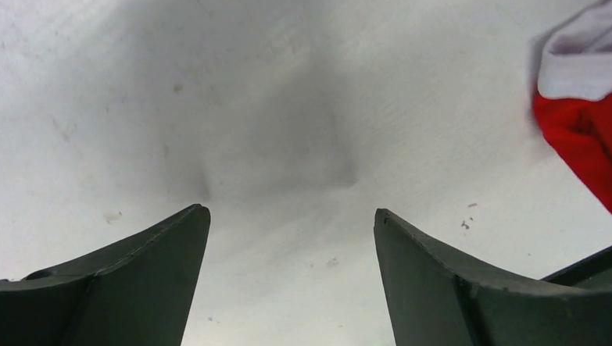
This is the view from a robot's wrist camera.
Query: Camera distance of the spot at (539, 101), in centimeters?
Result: 15.2 centimeters.
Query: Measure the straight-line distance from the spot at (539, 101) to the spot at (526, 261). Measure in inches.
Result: 5.5 inches.
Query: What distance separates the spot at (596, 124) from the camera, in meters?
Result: 0.139 meters.
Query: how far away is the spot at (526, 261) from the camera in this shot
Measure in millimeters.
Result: 241 millimeters.
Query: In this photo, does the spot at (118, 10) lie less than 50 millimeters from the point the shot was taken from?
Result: No.
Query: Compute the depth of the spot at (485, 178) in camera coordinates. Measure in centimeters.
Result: 18.2 centimeters.
